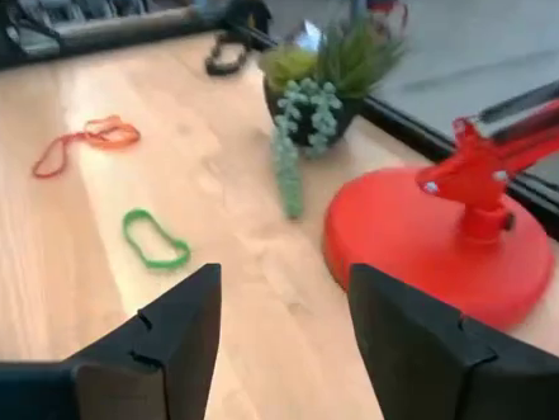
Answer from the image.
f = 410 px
Operator: depth of the surface at (148,149)
a. 40.7 centimetres
b. 154.9 centimetres
c. 79.4 centimetres
Robot: a
Operator: Determine whether the surface at (159,152) or the surface at (66,282) is closer to the camera.
a. the surface at (159,152)
b. the surface at (66,282)
Robot: b
Operator: Tell which is farther away: the surface at (1,118) or the surface at (456,343).
a. the surface at (1,118)
b. the surface at (456,343)
Robot: a
